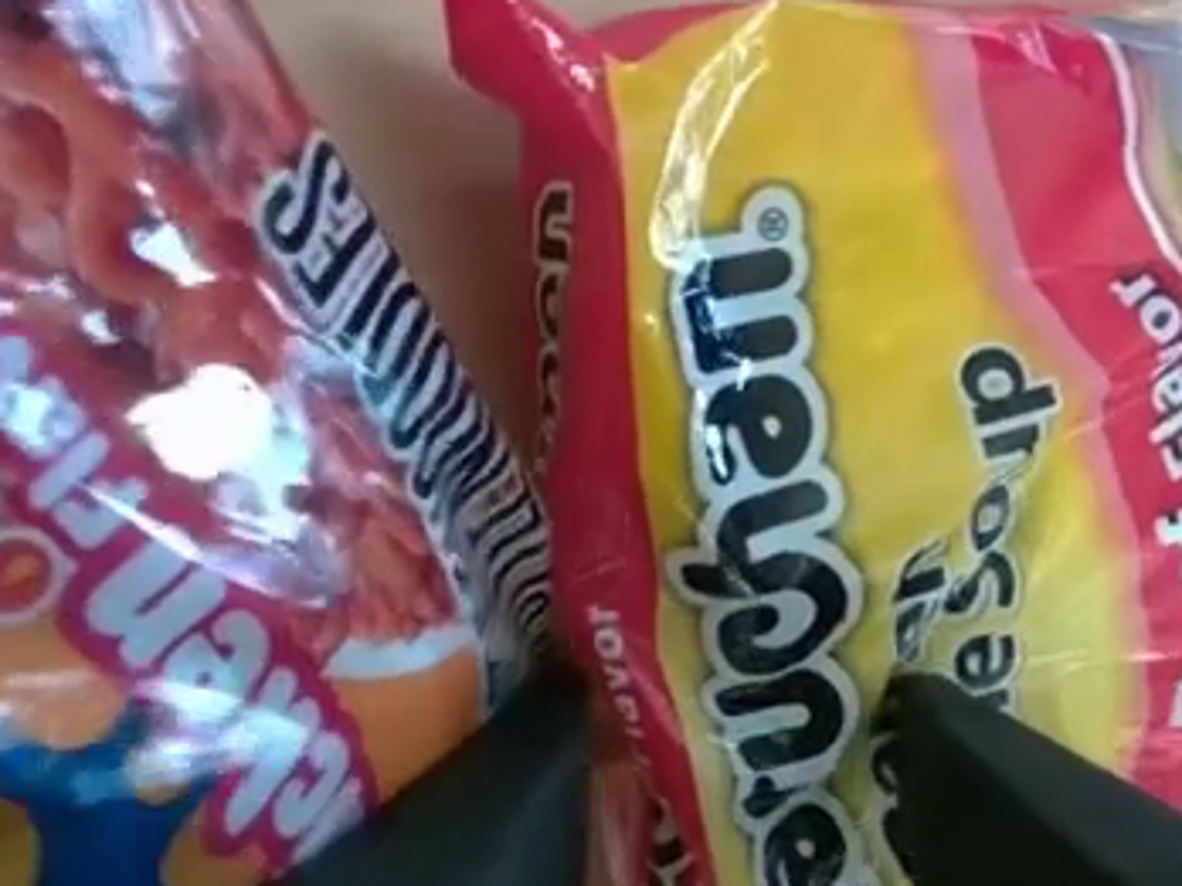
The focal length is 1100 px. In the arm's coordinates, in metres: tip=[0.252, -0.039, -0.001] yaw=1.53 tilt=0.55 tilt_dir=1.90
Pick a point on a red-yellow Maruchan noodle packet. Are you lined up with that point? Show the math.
Red-yellow Maruchan noodle packet: at (1000, 483)
Spot straight below the gripper: (736, 715)
Offset right in the image ≈ 0.030 m
Offset up in the image ≈ 0.022 m
Image right, in the arm's axes = (cos(yaw), sin(yaw)) = (cos(1.53), sin(1.53)) = (0.041, 0.999)
Image up, in the arm's axes = (-sin(yaw), cos(yaw)) = (-0.999, 0.041)
Move = offset right · image right + offset up · image up = 0.030 · (0.041, 0.999) + 0.022 · (-0.999, 0.041) = (-0.021, 0.031) m
Goal = tip + move = (0.252, -0.039) + (-0.021, 0.031) = (0.231, -0.008) m
Length of the move = √((-0.021)² + 0.031²) = 0.037 m
Lined up (within 0.02 m)? 0.037 ≥ 0.02, so no
